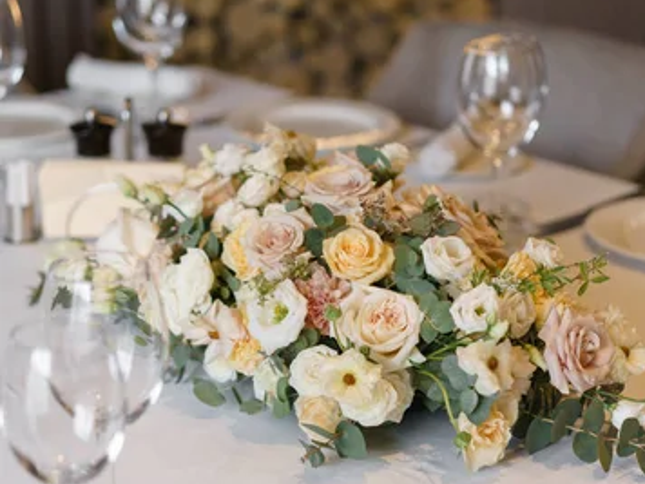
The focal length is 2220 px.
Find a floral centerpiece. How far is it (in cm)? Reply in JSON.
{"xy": [383, 309], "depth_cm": 174.9}
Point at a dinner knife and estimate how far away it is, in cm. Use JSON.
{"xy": [589, 211], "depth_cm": 232.6}
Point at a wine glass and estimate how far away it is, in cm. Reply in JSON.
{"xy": [140, 376], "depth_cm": 160.4}
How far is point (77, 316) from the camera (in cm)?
160.8
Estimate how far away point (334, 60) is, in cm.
393.5
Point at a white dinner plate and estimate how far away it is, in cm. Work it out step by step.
Pixel: (336, 122)
Edges: (267, 113), (399, 129)
Size in the image = √((399 − 267)² + (129 − 113)²) = 133 px
True size ≈ 16.1 cm
Depth = focal length × true size ÷ size in the image = 2220 × 16.1 ÷ 133 = 268.7 cm
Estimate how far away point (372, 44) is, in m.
3.905
